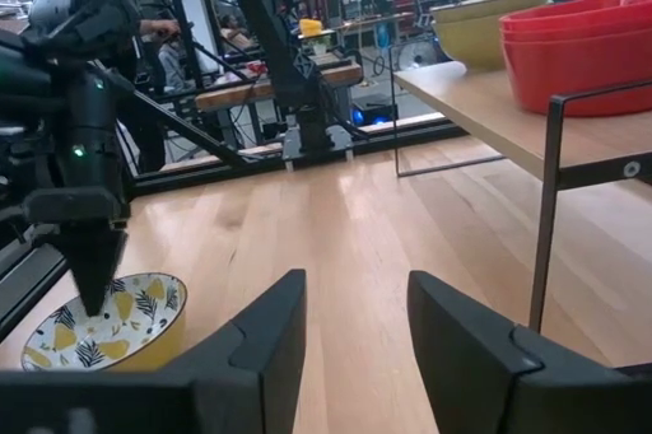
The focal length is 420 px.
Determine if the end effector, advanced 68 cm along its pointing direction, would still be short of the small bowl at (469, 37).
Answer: no
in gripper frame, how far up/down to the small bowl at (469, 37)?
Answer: The gripper should go 9.4 cm up.
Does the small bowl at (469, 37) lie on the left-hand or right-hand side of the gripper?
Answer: Right for the small bowl at (469, 37).
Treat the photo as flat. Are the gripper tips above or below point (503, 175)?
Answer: The gripper tips appear below point (503, 175) in the photo.
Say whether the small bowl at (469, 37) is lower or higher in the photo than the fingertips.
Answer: The small bowl at (469, 37) is higher in the photo.
